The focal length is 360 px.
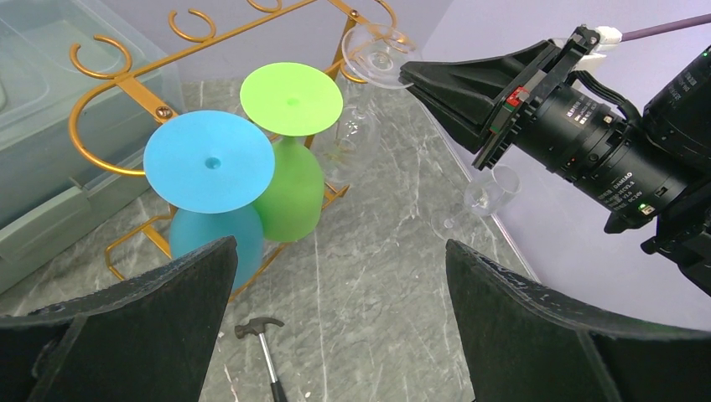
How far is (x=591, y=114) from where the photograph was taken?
0.817ft

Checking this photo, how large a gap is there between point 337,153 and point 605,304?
2.115 feet

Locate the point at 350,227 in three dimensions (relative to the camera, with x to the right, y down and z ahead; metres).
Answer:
(-0.008, 0.043, 0.642)

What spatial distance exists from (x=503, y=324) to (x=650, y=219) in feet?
0.753

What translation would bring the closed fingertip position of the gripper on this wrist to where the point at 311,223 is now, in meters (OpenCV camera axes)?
(-0.038, 0.003, 0.226)

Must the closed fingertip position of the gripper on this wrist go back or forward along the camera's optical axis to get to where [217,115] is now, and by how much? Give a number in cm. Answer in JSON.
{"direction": "forward", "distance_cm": 8.7}

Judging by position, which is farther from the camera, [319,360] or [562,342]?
[319,360]

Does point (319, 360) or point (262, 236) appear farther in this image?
point (319, 360)

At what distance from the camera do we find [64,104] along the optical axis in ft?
1.118

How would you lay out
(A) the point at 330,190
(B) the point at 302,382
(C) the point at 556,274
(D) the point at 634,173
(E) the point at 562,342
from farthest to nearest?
(C) the point at 556,274 > (A) the point at 330,190 > (B) the point at 302,382 > (D) the point at 634,173 > (E) the point at 562,342

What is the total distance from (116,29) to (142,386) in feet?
1.491

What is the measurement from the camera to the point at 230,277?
14.4 centimetres

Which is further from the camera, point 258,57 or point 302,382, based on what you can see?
point 258,57

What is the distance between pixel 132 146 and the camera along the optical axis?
1.444 ft

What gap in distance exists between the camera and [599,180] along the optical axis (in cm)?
25.3

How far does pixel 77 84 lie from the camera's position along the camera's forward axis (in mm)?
354

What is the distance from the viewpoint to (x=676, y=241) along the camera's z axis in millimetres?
236

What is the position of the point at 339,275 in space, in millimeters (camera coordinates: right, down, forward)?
(-24, 118, 590)

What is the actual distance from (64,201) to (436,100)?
1.240ft

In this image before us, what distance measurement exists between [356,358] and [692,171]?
450mm

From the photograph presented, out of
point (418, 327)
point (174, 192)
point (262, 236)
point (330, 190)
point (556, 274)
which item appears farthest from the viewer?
point (556, 274)

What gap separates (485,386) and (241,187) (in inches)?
6.64

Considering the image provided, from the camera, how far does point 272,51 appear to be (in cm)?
70.5

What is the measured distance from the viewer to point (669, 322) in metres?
0.618

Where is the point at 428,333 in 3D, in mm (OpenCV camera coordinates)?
(123, 216, 599)

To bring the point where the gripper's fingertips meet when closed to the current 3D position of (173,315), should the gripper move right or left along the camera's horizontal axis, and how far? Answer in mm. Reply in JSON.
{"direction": "left", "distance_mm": 44}

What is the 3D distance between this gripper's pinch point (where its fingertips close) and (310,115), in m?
0.144
